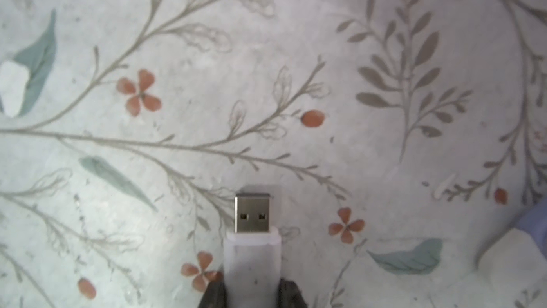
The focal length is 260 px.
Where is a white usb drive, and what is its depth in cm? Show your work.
Position in the image: (253, 242)
Edges: (224, 271), (280, 271)
Size in pixels = 280 - 224 = 56 px
Real size ≈ 1.9 cm
Distance = focal length * real size / size in pixels = 260 * 1.9 / 56 = 8.8 cm
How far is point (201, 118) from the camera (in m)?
0.089
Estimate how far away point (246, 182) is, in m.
0.092
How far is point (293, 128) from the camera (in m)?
0.090
